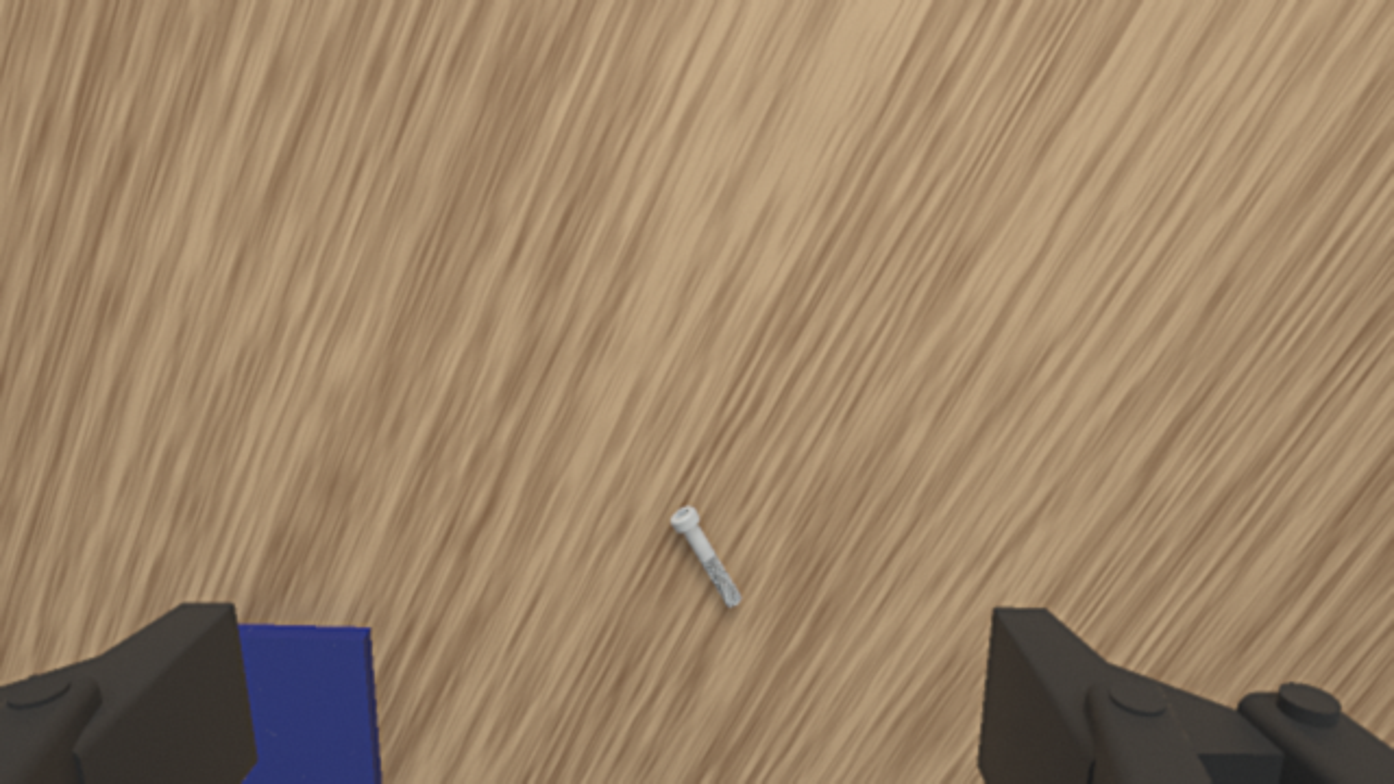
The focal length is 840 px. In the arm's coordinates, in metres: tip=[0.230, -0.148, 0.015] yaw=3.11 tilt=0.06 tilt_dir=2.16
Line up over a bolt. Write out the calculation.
Bolt: pixel (704, 554)
Going straight down, the gripper lands at: (641, 425)
Error right in the picture ≈ 0.014 m
Error up in the picture ≈ -0.030 m
Picture right, in the arm's axes = (cos(yaw), sin(yaw)) = (cos(3.11), sin(3.11)) = (-1.000, 0.032)
Picture up, in the arm's axes = (-sin(yaw), cos(yaw)) = (-0.032, -1.000)
Move = error right × picture right + error up × picture up = 0.014 × (-1.000, 0.032) + (-0.030) × (-0.032, -1.000) = (-0.013, 0.030) m
New position = tip + move = (0.230, -0.148) + (-0.013, 0.030) = (0.217, -0.118) m
Distance to move = √((-0.013)² + 0.030²) = 0.033 m
Lined up already (within 0.02 m)? 0.033 ≥ 0.02, so no
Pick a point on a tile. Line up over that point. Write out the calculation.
Tile: pixel (312, 704)
Going straight down, the gripper lands at: (641, 425)
Error right in the picture ≈ -0.079 m
Error up in the picture ≈ -0.068 m
Picture right, in the arm's axes = (cos(yaw), sin(yaw)) = (cos(3.11), sin(3.11)) = (-1.000, 0.032)
Picture up, in the arm's axes = (-sin(yaw), cos(yaw)) = (-0.032, -1.000)
Move = error right × picture right + error up × picture up = -0.079 × (-1.000, 0.032) + (-0.068) × (-0.032, -1.000) = (0.081, 0.065) m
New position = tip + move = (0.230, -0.148) + (0.081, 0.065) = (0.311, -0.083) m
Distance to move = √(0.081² + 0.065²) = 0.104 m
Lined up already (within 0.02 m)? 0.104 ≥ 0.02, so no
